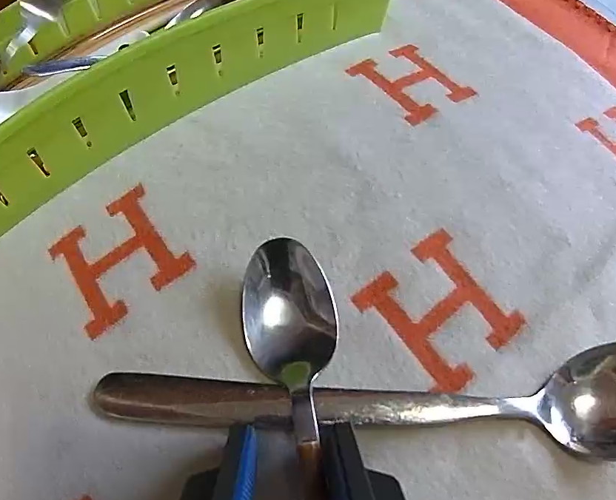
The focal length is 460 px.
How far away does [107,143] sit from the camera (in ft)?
0.55

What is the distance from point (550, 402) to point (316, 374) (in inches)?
2.98

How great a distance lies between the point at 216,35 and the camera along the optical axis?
0.16m

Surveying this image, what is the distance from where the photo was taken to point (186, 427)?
0.406 ft

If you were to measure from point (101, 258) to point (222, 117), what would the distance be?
0.08m

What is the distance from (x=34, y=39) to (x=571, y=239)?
0.28 metres

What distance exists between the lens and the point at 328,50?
209mm

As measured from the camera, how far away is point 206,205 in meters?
0.16

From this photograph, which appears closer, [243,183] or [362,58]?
[243,183]

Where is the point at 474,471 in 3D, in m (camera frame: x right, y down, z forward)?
(0.051, 0.064, 0.117)

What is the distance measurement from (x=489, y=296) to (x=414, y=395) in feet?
0.15

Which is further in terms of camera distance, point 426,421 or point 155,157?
point 155,157

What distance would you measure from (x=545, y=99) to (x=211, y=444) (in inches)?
8.42

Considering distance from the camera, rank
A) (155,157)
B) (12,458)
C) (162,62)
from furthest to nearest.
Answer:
(155,157) > (162,62) > (12,458)

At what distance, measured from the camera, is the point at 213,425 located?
0.406 ft

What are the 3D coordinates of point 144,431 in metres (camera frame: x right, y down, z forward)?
(-0.050, 0.054, 0.123)

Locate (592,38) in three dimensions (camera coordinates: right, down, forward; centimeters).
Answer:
(18.8, -14.9, 23.5)

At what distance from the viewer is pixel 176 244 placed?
0.508 ft

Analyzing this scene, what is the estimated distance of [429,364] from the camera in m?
0.13

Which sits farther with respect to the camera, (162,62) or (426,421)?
(162,62)

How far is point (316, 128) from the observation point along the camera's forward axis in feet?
0.59

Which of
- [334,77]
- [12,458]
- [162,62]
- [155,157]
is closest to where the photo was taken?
[12,458]

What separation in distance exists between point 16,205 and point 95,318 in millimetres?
63
